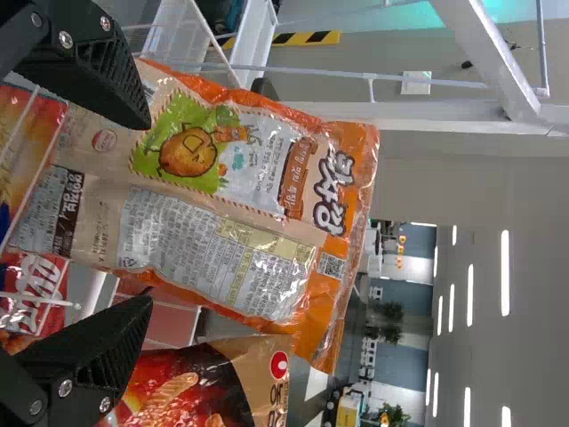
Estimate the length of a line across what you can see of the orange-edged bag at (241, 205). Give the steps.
True size ≈ 19.5 cm
Opposite edges: (62, 134), (358, 252)
Apparent size = √((358 − 62)² + (252 − 134)²) = 319 px
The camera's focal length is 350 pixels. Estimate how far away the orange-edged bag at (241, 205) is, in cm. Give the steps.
Depth = focal length × true size ÷ apparent size = 350 × 19.5 ÷ 319 = 21.4 cm
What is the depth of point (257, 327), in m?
0.222
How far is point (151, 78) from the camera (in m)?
0.211
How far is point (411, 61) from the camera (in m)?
1.556
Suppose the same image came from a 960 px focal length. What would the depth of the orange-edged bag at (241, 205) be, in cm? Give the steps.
Depth = focal length × true size ÷ apparent size = 960 × 19.5 ÷ 319 = 58.7 cm
